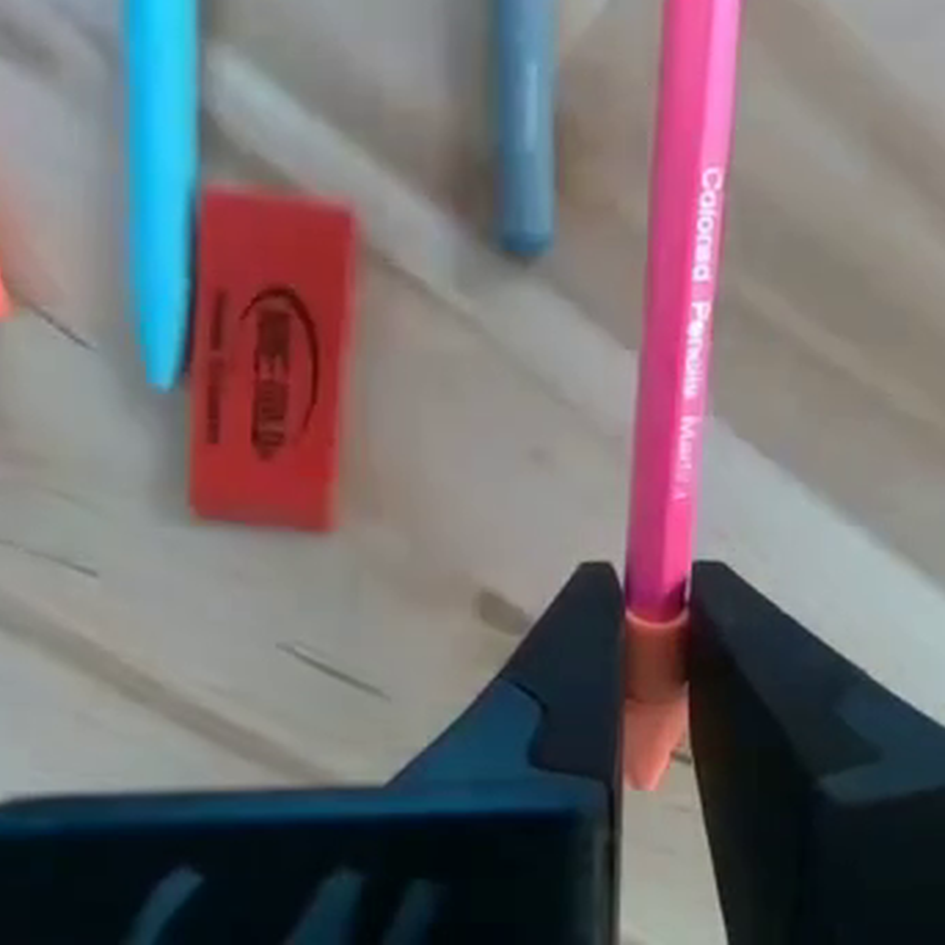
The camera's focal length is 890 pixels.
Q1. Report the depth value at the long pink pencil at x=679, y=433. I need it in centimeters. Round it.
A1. Around 9cm.

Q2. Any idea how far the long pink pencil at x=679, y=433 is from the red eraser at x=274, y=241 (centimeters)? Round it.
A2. Just about 7cm.

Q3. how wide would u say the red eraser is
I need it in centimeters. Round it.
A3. Close to 2cm.

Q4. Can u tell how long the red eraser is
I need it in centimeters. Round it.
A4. Estimated 5cm.

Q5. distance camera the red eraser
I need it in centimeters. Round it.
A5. The depth is 12cm.

